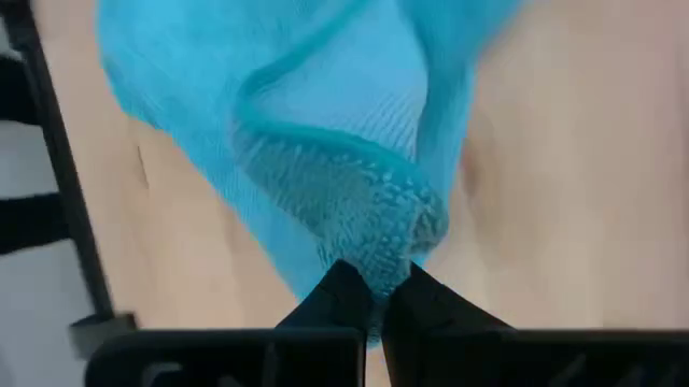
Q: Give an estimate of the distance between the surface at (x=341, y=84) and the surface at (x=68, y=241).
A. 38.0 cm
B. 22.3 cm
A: B
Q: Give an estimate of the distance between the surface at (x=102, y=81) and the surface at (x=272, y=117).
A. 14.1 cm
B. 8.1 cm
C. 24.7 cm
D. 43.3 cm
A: A
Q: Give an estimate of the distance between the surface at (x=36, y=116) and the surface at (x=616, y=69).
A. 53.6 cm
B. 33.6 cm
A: B
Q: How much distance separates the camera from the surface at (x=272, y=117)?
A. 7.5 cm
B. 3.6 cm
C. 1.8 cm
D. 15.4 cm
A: D
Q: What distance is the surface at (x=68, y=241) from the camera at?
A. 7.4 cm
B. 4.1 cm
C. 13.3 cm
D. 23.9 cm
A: D
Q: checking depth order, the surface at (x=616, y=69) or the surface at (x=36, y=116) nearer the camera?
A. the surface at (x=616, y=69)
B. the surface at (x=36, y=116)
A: A
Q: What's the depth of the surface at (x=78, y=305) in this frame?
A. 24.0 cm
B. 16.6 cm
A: A
